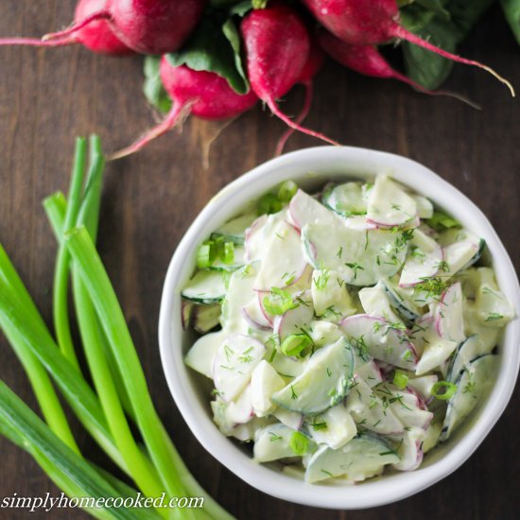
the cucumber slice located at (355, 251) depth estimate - 43.5 cm
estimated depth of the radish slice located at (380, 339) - 42.4 cm
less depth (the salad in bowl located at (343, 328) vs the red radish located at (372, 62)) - the salad in bowl
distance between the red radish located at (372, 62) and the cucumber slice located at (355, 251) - 10.3 cm
